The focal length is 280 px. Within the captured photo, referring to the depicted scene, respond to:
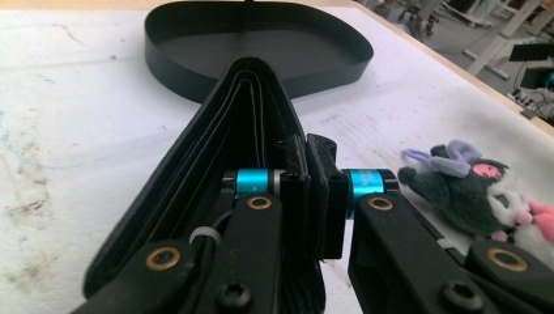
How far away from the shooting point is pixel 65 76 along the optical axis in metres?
0.228

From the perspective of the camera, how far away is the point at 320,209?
0.084 m

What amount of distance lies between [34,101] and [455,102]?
493 millimetres

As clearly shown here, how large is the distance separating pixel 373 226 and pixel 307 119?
22.4 cm

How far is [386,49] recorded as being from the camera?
489mm

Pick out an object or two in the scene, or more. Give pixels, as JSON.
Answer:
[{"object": "wallet", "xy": [222, 151]}]

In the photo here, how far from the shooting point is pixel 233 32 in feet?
1.185

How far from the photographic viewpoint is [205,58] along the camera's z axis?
1.001 feet

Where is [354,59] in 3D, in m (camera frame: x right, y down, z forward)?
(0.110, -0.139, 0.402)

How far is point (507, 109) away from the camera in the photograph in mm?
464

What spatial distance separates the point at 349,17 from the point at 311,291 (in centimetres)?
56.6

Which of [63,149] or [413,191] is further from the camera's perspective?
[413,191]

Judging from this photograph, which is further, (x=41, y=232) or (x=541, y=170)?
(x=541, y=170)

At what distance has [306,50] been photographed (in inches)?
15.34

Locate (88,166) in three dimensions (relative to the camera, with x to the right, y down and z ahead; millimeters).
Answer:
(-122, 6, 181)

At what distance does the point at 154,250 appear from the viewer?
6.0 centimetres

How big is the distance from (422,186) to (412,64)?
1.046 ft

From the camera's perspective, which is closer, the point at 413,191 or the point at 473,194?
the point at 473,194
